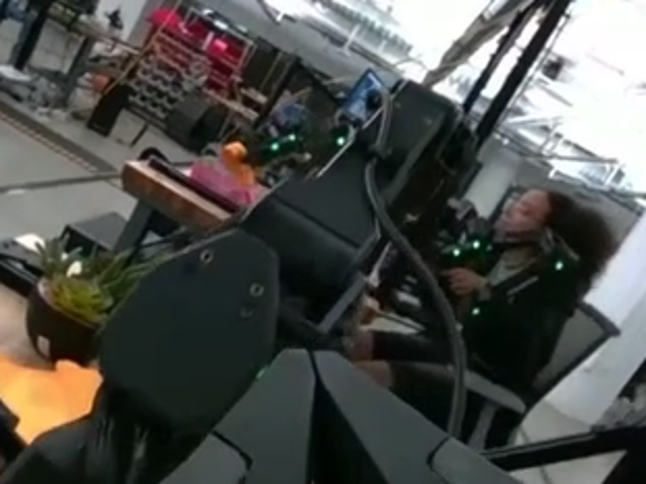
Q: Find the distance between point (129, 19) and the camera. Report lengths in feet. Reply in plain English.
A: The depth is 17.6 ft.
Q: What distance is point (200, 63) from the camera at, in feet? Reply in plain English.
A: About 17.7 ft from the camera.
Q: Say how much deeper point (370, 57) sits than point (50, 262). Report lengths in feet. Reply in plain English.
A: 15.2 ft.
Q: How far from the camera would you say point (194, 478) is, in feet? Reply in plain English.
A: 0.2 ft.
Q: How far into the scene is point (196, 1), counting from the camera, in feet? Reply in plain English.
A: 17.6 ft or so.
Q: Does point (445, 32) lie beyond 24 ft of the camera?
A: No.
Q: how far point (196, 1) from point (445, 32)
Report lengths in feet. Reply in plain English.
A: Estimated: 6.4 ft.
